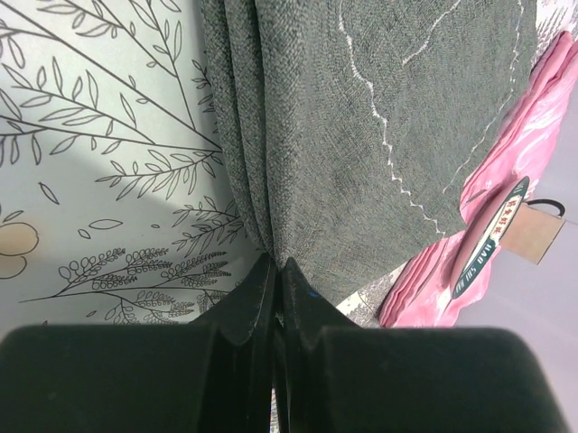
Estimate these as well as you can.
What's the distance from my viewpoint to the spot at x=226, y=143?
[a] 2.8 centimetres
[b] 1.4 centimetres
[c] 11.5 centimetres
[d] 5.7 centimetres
[c]
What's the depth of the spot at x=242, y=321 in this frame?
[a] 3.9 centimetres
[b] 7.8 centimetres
[b]
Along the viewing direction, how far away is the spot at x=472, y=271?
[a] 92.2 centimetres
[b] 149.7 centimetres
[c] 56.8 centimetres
[c]
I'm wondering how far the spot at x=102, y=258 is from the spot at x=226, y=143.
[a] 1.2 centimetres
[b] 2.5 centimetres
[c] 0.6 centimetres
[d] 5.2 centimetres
[d]
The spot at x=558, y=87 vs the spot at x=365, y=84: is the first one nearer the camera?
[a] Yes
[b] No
[b]
